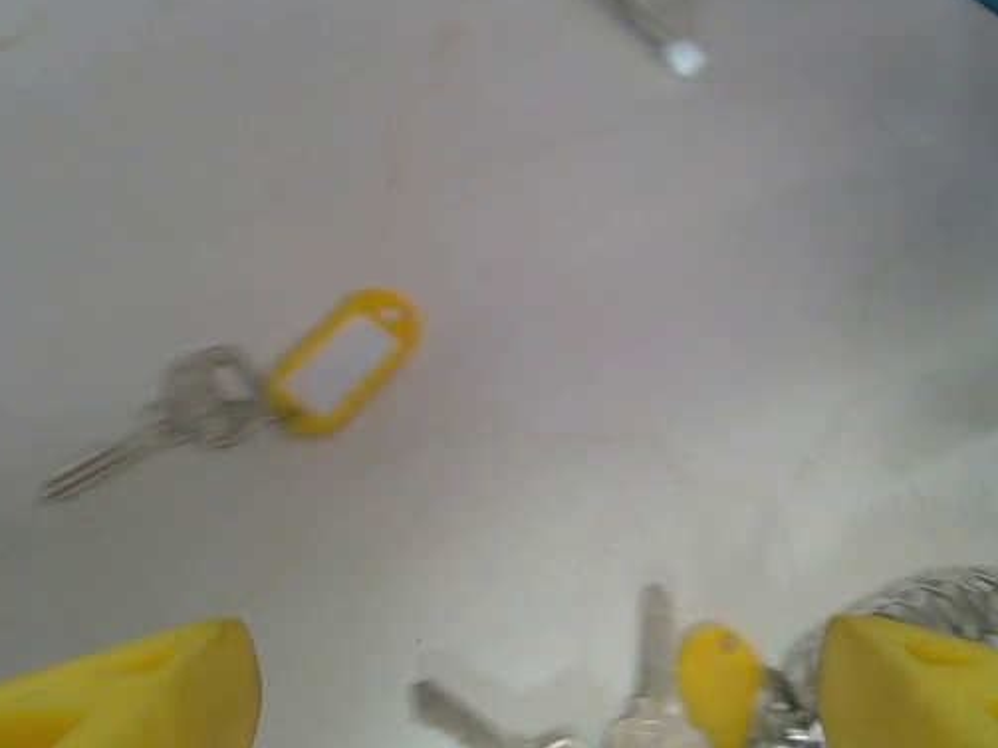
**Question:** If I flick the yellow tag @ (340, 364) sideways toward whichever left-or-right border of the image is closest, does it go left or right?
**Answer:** left

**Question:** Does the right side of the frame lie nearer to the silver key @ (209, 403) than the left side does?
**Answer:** no

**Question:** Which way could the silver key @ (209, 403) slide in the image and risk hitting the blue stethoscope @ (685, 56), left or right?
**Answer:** right

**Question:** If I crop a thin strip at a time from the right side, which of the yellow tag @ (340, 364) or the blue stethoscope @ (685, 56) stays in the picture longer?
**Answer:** the yellow tag

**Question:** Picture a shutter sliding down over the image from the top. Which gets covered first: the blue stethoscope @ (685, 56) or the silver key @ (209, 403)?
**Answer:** the blue stethoscope

